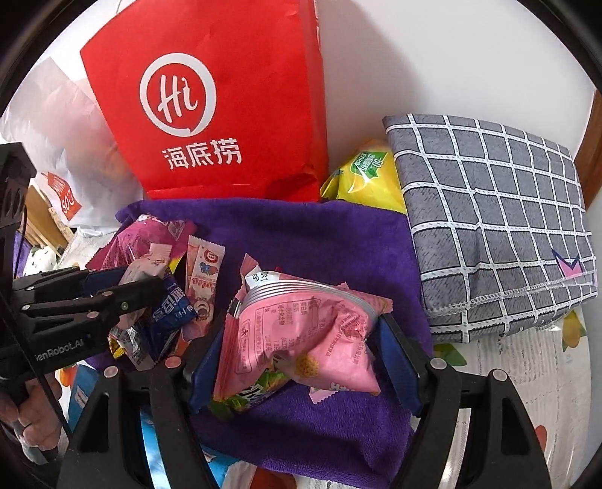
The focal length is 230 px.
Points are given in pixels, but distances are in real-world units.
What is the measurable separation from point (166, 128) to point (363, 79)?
0.701 ft

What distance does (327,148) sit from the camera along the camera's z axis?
0.273 metres

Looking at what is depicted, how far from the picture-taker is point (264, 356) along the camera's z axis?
0.087 meters

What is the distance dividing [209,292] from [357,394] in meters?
0.137

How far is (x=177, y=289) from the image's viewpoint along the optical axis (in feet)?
0.511

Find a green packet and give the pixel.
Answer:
(256,391)

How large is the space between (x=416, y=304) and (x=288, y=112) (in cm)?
16.7

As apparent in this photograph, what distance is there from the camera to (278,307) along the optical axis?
9.2 cm

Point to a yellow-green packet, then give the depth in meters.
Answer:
[369,176], 0.206 meters

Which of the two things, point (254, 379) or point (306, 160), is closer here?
point (254, 379)

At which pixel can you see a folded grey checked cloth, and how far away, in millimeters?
(496,218), 166 millimeters

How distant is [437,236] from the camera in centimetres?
15.9

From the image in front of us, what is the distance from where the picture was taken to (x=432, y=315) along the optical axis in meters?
0.144

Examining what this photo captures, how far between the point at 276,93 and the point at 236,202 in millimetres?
115

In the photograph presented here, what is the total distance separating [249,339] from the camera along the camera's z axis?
0.089 metres

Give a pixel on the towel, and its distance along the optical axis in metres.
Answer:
(320, 240), 0.212 metres

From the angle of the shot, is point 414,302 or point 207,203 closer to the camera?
point 414,302

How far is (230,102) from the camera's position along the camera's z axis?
142 mm

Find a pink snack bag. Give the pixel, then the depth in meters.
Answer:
(301,331), 0.089 meters

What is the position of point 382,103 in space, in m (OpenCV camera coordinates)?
(0.089, -0.179, 0.218)

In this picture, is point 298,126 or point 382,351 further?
point 298,126

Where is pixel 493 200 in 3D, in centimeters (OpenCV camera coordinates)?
(18.7, -5.6, 17.1)
